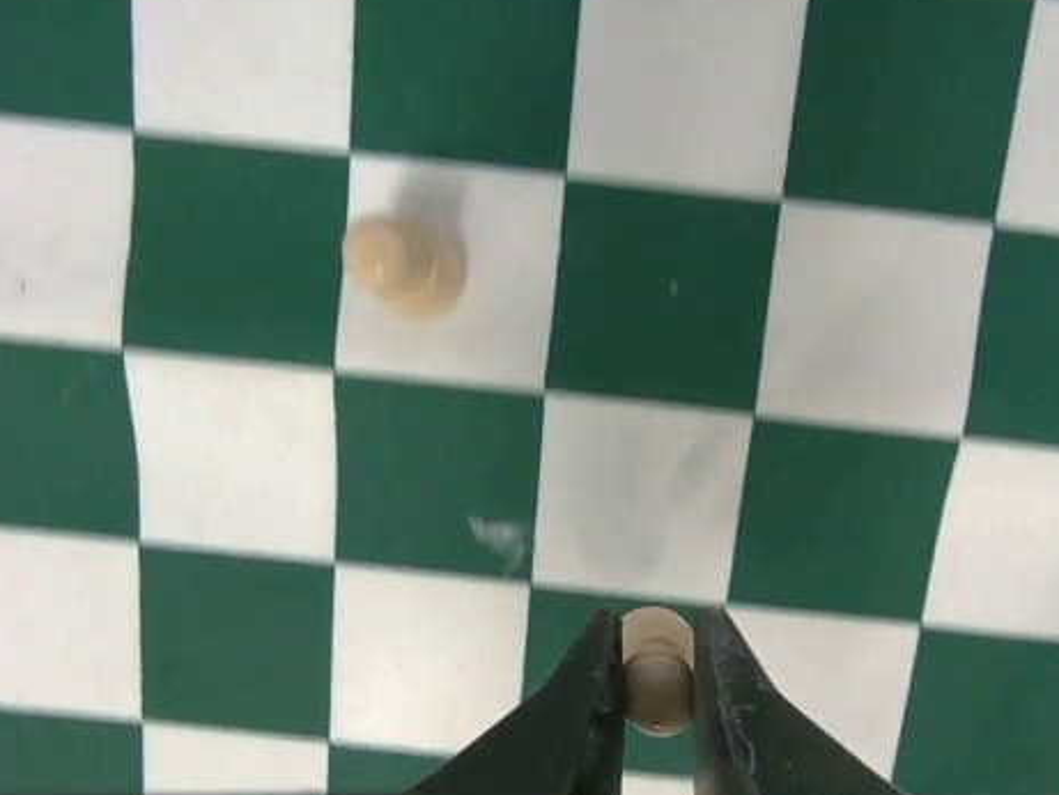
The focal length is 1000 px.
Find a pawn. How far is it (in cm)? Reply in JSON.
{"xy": [398, 251], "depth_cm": 14.9}
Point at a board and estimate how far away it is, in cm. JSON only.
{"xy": [961, 354], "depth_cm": 17.5}
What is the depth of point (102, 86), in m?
0.17
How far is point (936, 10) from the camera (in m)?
0.16
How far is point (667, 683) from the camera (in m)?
0.14
